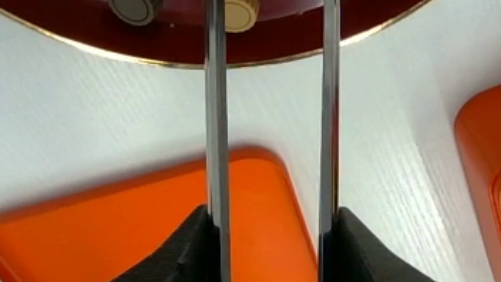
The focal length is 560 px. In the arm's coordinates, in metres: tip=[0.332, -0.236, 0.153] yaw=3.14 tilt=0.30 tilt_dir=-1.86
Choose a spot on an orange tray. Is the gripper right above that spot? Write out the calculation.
Orange tray: pixel (53, 251)
Going straight down, the gripper lands at: (250, 36)
Error right in the picture ≈ -0.123 m
Error up in the picture ≈ -0.143 m
Picture right, in the arm's axes = (cos(yaw), sin(yaw)) = (cos(3.14), sin(3.14)) = (-1.000, 0.002)
Picture up, in the arm's axes = (-sin(yaw), cos(yaw)) = (-0.002, -1.000)
Move = error right · picture right + error up · picture up = -0.123 · (-1.000, 0.002) + (-0.143) · (-0.002, -1.000) = (0.123, 0.143) m
Goal = tip + move = (0.332, -0.236) + (0.123, 0.143) = (0.455, -0.093) m
Length of the move = √(0.123² + 0.143²) = 0.189 m
Lined up (within 0.02 m)? 0.189 ≥ 0.02, so no
